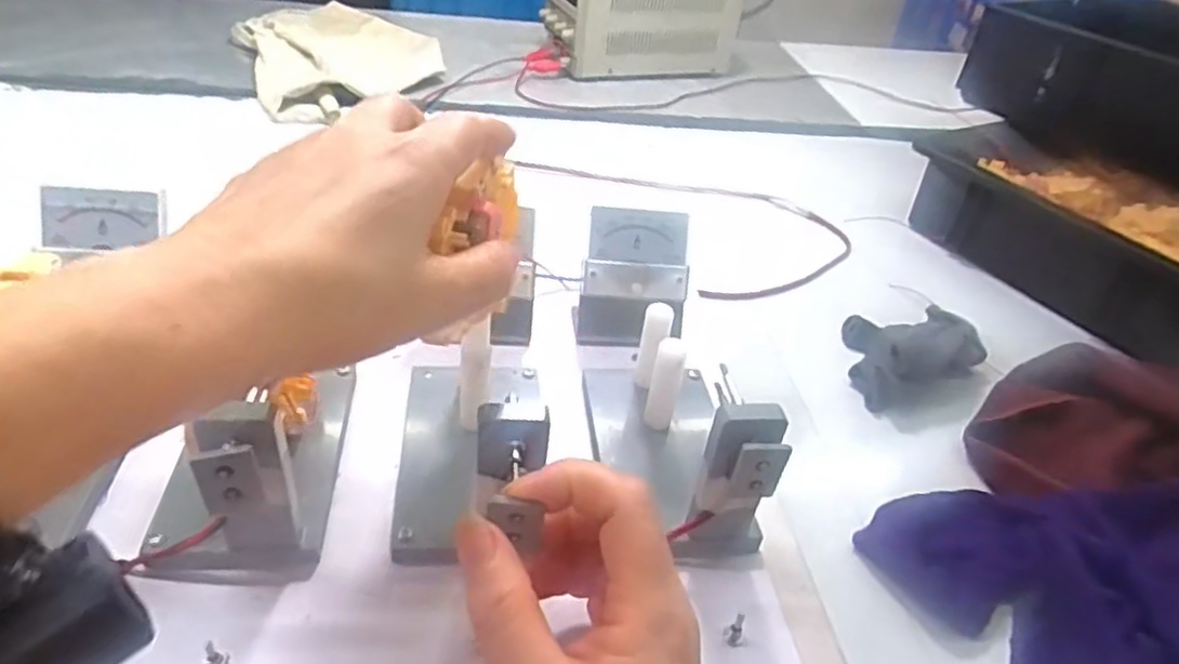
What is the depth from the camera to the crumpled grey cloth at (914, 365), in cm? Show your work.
Edges: (851, 385), (976, 329)
True size parallel to the image plane ≈ 10.7 cm
Size in the image = √((976 − 851)² + (385 − 329)²) = 137 px
Focal length ≈ 740 px
Depth = focal length × true size / size in the image = 740 × 10.7 / 137 = 57.8 cm
